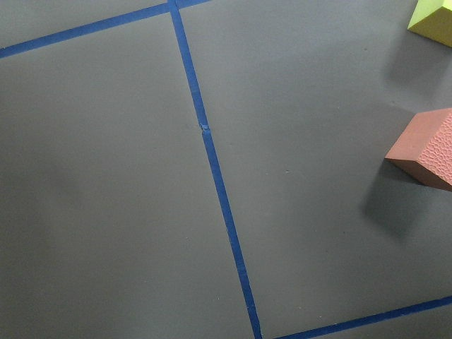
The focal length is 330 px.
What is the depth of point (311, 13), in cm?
34.9
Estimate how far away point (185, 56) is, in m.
0.35
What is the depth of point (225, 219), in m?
0.37
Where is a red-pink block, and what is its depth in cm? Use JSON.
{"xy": [421, 151], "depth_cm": 30.4}
